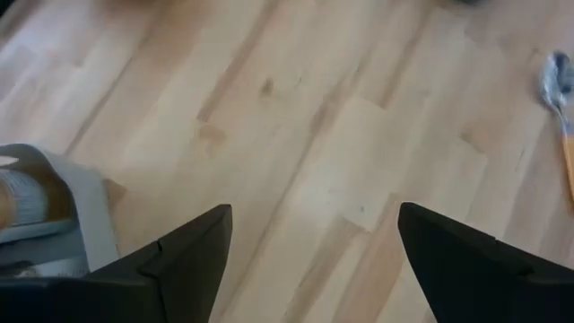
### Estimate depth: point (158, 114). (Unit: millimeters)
~302 mm.

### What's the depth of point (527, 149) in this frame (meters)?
~0.335 m.

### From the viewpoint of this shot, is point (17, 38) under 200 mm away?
No.

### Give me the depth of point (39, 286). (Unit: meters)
~0.036 m.

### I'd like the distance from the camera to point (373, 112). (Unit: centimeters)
~32.4 cm.

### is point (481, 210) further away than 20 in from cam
No.

